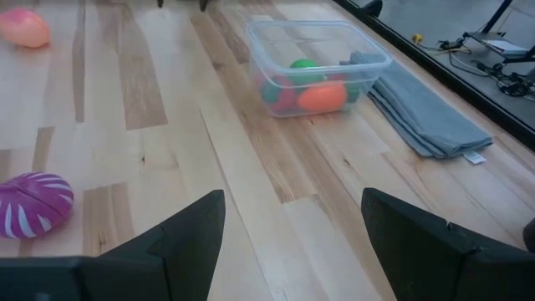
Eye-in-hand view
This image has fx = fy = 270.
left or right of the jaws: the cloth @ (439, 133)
right
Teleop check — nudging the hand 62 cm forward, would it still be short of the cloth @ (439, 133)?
no
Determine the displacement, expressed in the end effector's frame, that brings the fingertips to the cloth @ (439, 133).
right by 22.7 cm, down by 5.1 cm, forward by 26.7 cm
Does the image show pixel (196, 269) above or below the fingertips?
below
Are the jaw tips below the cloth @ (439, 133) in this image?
yes
